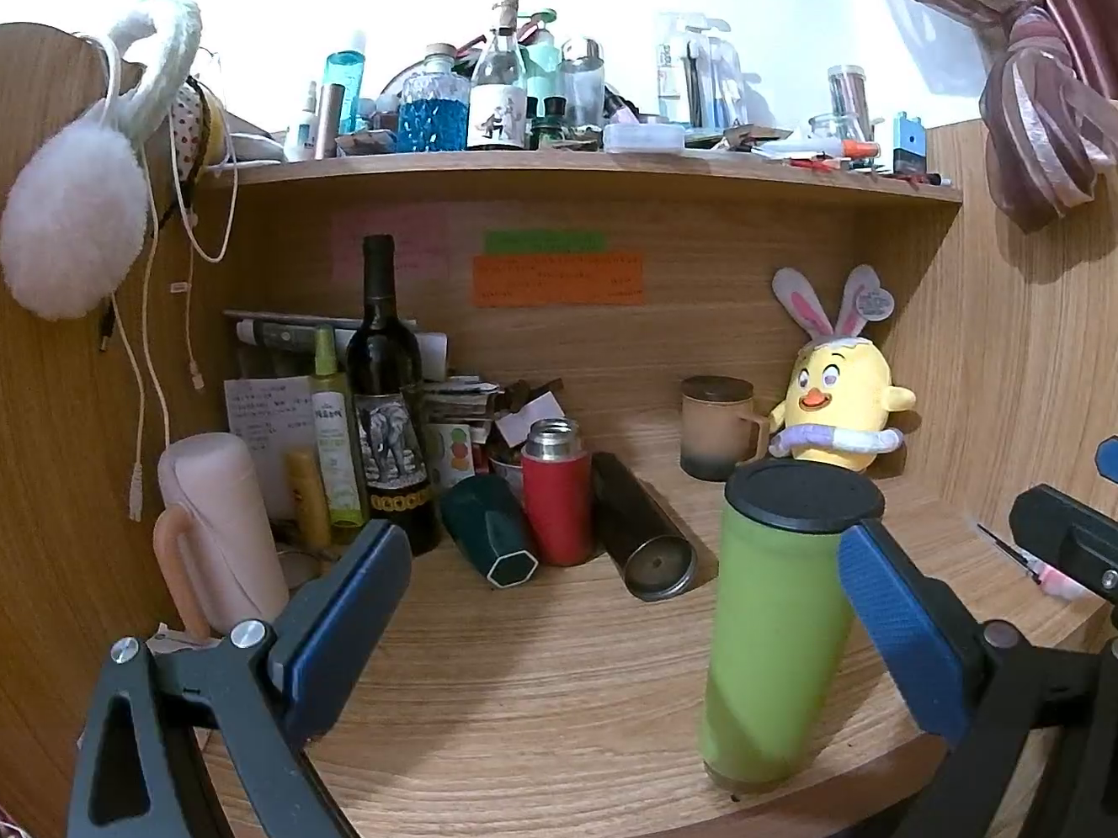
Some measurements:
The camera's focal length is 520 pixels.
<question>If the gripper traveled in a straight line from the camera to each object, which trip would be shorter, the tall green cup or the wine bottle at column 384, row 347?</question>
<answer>the tall green cup</answer>
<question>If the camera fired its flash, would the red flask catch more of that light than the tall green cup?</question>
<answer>no</answer>
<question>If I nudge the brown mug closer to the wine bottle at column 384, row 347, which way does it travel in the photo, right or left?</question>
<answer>left</answer>
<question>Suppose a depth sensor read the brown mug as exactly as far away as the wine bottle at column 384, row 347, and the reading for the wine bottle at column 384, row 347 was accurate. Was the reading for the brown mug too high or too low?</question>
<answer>too low</answer>
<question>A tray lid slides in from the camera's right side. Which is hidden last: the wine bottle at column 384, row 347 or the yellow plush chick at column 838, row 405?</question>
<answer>the wine bottle</answer>
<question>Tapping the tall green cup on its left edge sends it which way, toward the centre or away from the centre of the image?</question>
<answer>away from the centre</answer>
